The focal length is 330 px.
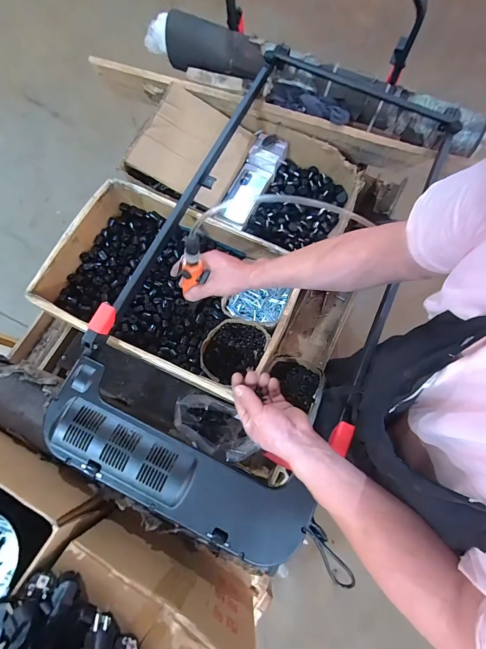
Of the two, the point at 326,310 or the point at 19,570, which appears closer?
the point at 19,570

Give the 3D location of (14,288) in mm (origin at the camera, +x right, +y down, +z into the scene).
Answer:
(-1097, -171, 1564)

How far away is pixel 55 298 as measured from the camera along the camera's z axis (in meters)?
0.760

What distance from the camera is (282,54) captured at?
31.82 inches

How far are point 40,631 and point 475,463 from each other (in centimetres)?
55.9

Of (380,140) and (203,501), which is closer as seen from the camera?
(203,501)

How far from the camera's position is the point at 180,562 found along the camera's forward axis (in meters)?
0.608

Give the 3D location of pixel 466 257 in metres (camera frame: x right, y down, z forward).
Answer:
(0.215, -0.065, 0.314)

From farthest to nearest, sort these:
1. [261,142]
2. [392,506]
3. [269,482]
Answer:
[261,142] → [269,482] → [392,506]

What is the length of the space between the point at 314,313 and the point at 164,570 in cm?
65.4

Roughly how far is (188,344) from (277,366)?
228 millimetres

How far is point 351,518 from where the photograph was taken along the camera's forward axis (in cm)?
42.0

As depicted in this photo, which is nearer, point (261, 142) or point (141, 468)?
point (141, 468)

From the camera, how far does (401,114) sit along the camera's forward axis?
31.29 inches

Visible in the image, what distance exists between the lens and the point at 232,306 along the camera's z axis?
802 mm

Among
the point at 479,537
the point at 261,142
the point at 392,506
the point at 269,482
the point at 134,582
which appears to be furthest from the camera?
the point at 261,142

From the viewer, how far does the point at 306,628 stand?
1.341 meters

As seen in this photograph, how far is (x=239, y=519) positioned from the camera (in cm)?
53.0

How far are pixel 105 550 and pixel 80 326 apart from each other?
400 mm

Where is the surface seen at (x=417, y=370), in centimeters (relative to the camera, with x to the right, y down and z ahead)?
(18.8, 5.0, 35.2)

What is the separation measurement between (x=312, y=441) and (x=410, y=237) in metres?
0.306

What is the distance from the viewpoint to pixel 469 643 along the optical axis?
0.328 m

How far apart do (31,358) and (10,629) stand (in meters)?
0.609
